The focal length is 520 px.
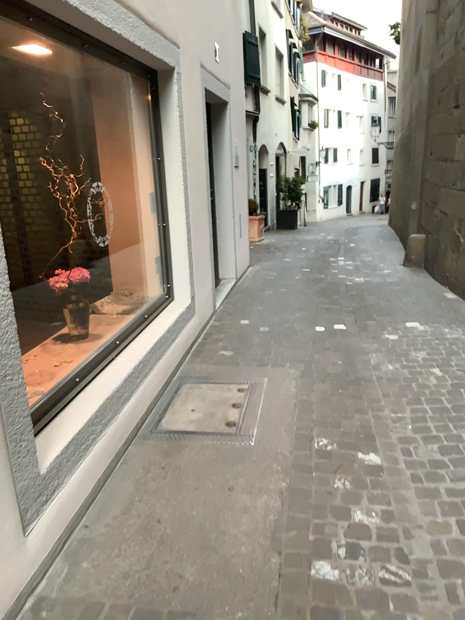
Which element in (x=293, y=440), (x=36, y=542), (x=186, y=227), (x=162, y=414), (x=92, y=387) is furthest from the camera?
(x=186, y=227)

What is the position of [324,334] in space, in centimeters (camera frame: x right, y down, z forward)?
(78, 22, 448)

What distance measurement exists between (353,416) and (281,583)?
1.33 m

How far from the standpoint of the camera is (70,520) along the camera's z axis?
2119 millimetres

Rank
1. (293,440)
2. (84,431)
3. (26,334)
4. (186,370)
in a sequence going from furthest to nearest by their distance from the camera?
(26,334) > (186,370) > (293,440) > (84,431)

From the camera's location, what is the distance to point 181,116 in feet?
12.5

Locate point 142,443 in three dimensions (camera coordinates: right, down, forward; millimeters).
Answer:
(-483, 721, 2773)

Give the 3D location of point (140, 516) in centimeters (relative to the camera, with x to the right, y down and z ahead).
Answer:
(-39, 88, 220)

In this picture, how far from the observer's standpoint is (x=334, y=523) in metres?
2.13

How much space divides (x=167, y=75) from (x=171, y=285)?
1.52m

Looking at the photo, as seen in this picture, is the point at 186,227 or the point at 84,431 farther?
the point at 186,227

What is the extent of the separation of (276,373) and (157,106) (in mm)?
2099

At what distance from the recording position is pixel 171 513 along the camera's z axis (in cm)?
221

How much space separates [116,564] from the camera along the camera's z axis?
1.94 metres

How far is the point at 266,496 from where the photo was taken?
2303 millimetres

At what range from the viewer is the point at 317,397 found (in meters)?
3.26

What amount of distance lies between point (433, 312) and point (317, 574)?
3548 mm

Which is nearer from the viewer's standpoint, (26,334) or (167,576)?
(167,576)

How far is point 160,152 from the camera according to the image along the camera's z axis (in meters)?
3.81

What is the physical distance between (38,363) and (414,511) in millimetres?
2834

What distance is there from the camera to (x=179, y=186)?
3.90 m

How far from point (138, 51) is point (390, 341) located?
2.83 m

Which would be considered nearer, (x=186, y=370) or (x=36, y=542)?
(x=36, y=542)
